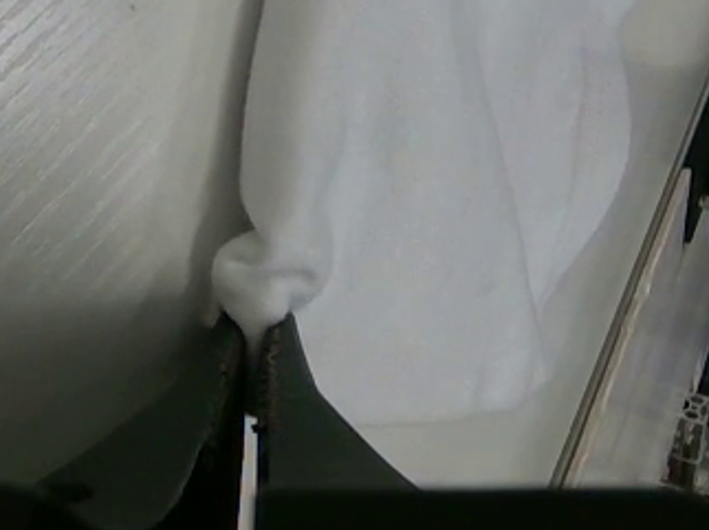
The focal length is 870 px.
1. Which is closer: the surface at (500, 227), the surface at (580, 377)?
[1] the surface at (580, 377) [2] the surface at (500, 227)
[2] the surface at (500, 227)
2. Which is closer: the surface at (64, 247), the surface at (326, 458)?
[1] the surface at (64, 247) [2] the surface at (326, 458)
[2] the surface at (326, 458)
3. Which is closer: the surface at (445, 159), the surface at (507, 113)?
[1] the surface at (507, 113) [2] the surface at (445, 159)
[2] the surface at (445, 159)
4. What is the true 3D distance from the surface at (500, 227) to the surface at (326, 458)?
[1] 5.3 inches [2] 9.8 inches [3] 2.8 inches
[1] 5.3 inches
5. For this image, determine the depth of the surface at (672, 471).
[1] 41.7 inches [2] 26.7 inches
[1] 41.7 inches
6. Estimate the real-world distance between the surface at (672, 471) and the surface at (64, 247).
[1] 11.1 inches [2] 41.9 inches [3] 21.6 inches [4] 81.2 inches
[2] 41.9 inches
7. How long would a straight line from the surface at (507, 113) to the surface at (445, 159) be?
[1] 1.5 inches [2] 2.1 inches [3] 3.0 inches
[1] 1.5 inches
